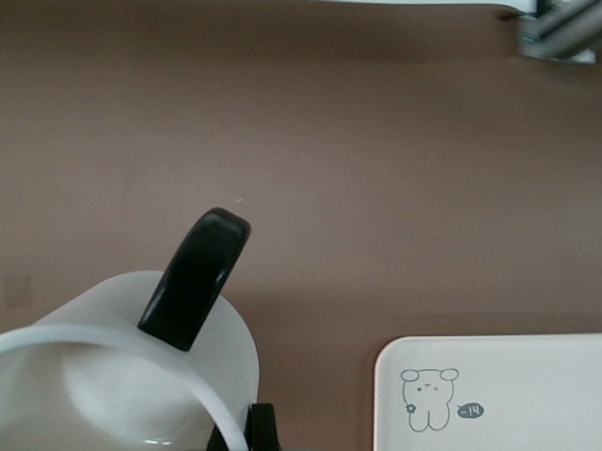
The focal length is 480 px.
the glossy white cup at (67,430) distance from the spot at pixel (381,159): 37.1 cm
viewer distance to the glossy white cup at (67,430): 17.6 cm
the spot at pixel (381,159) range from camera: 47.2 cm
